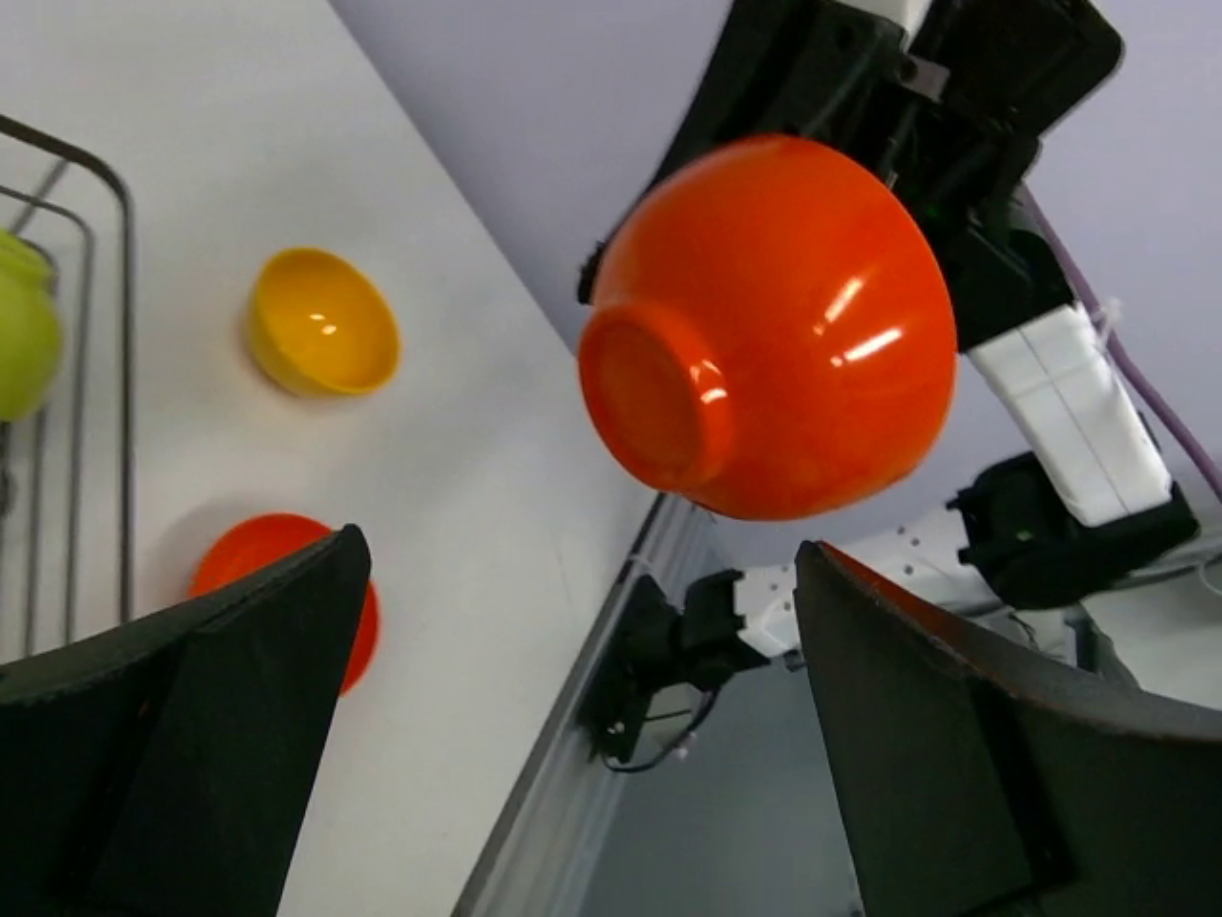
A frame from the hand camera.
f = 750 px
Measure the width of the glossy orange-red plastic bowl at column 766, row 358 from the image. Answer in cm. 9.6cm
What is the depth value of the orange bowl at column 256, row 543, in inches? 17.1in
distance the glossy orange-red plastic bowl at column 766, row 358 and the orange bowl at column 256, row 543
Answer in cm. 36.4cm
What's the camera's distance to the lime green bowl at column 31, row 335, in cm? 31.5cm
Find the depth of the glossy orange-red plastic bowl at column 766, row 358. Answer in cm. 17.3cm
